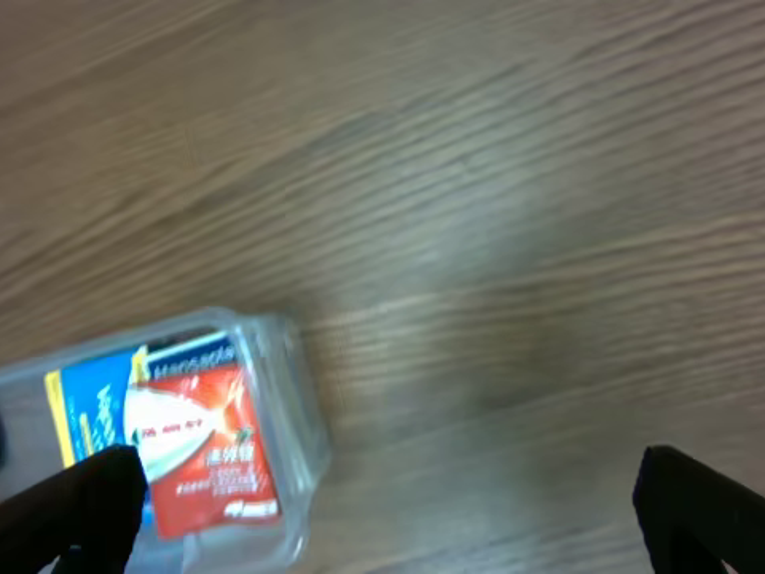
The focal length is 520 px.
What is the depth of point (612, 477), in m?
0.317
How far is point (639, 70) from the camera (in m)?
0.303
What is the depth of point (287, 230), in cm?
34.7
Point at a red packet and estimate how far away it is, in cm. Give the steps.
Position in the image: (190, 415)
Endpoints: (179, 376), (218, 524)
Size in the image = sqrt((218 - 179)^2 + (524 - 376)^2) = 153 px
True size ≈ 8.4 cm
Depth = focal length * true size / size in the image = 520 * 8.4 / 153 = 28.5 cm
